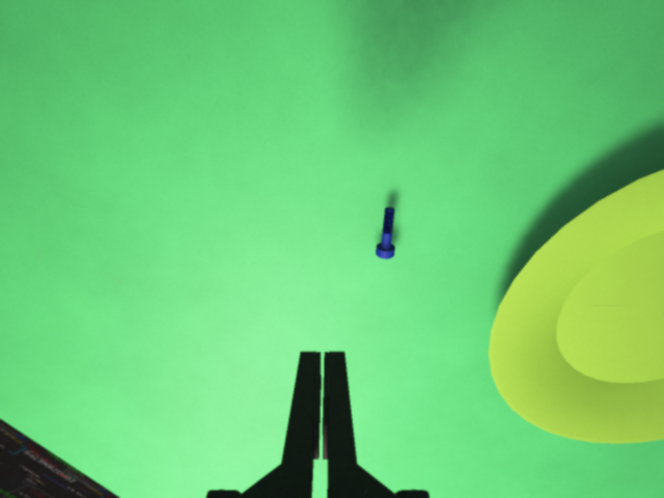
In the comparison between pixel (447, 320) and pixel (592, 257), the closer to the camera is pixel (592, 257).
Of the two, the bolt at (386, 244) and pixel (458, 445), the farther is pixel (458, 445).
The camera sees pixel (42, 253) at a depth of 20.8 centimetres.
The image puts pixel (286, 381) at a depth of 25.2 centimetres.
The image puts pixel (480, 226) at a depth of 19.5 centimetres.
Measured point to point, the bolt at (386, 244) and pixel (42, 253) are 17.9 centimetres apart.
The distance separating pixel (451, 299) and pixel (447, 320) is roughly 1.5 centimetres.
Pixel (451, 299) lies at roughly 21.8 centimetres from the camera.
